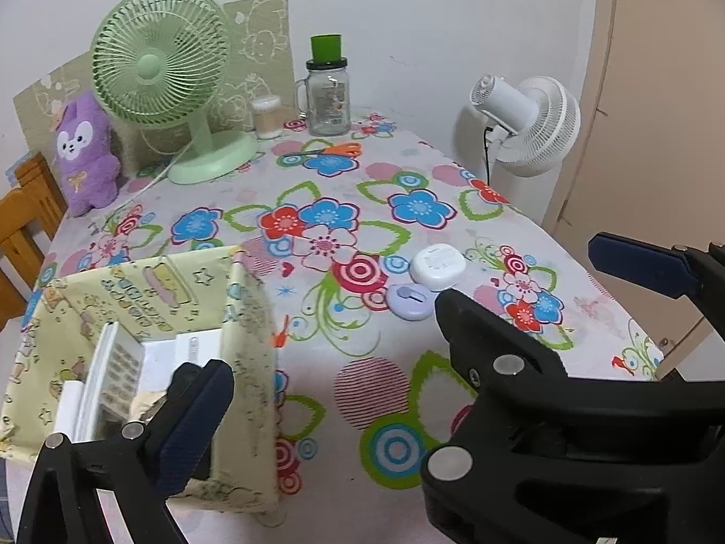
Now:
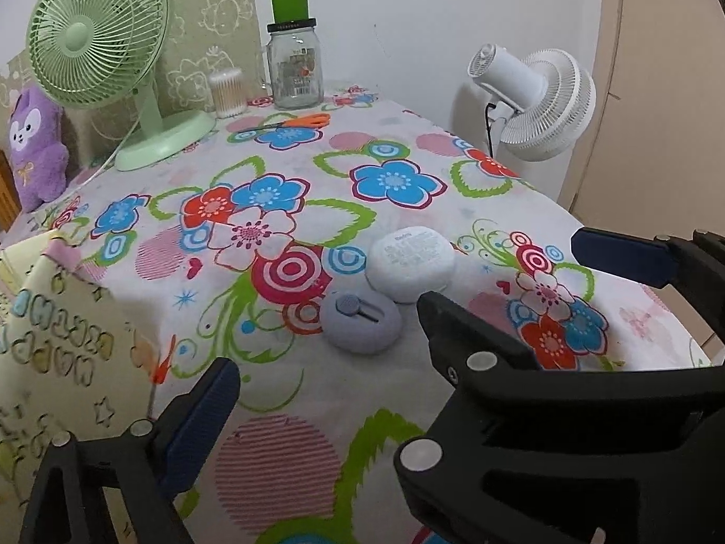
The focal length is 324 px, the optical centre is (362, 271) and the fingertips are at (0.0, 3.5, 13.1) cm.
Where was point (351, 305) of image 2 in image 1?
[406, 292]
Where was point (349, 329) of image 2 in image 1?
[406, 306]
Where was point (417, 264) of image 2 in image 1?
[443, 268]
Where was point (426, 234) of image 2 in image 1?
[447, 249]
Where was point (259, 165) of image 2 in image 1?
[314, 189]
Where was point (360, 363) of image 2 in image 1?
[413, 325]
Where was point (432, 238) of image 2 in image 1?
[452, 251]
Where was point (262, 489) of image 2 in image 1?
[363, 401]
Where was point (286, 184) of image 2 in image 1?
[341, 207]
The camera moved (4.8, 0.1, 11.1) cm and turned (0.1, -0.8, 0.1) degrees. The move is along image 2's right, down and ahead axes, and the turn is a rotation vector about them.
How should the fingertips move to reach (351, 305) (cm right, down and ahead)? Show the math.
In image 1: (406, 292)
Lens distortion: small
With the camera's turn undone = (406, 292) rotated by (-0.1, 0.8, -0.1) degrees = (411, 293)
Shift in x = 411 - 351 = 60 px
Pixels from centre = 411 - 362 = 49 px
Depth = (focal length * move right - pixels from centre * move ahead) / shift = (324 * 4.8 - 49 * 11.1) / 60 = (1555.2 - 543.9) / 60 = 1011.3 / 60 = 16.9 cm
Right of the camera = (x - centre x) * depth / focal length = (351 - 362) * 16.9 / 324 = -0.6 cm
Down from the camera = (y - centre y) * depth / focal length = (305 - 271) * 16.9 / 324 = 1.8 cm
From the fingertips = (right, down, depth) - fingertips = (-0.6, 1.8, 16.9) - (0.0, 3.5, 13.1) = (-0.6, -1.7, 3.8) cm
Between the fingers? no
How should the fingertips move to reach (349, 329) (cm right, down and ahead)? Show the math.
In image 1: (406, 306)
Lens distortion: small
With the camera's turn undone = (406, 306) rotated by (-0.1, 0.8, -0.1) degrees = (411, 307)
Shift in x = 411 - 349 = 62 px
Pixels from centre = 411 - 362 = 49 px
Depth = (focal length * move right - pixels from centre * move ahead) / shift = (324 * 4.8 - 49 * 11.1) / 62 = (1555.2 - 543.9) / 62 = 1011.3 / 62 = 16.3 cm
Right of the camera = (x - centre x) * depth / focal length = (349 - 362) * 16.3 / 324 = -0.7 cm
Down from the camera = (y - centre y) * depth / focal length = (329 - 271) * 16.3 / 324 = 2.9 cm
From the fingertips = (right, down, depth) - fingertips = (-0.7, 2.9, 16.3) - (0.0, 3.5, 13.1) = (-0.7, -0.6, 3.2) cm
Between the fingers? no
